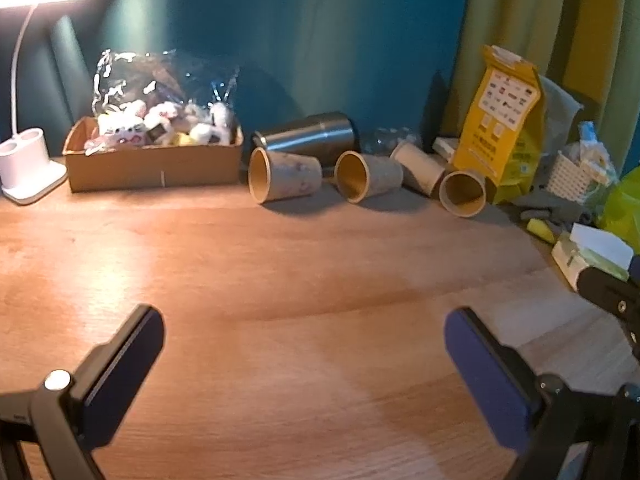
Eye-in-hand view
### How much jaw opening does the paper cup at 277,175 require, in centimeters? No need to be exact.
About 6 cm.

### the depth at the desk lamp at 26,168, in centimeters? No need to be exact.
Maybe 37 cm.

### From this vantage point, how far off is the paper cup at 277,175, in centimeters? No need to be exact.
42 cm, roughly.

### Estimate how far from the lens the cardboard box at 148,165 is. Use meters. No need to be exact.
Roughly 0.42 m from the viewpoint.

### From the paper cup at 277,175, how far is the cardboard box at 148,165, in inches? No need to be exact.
About 7 in apart.

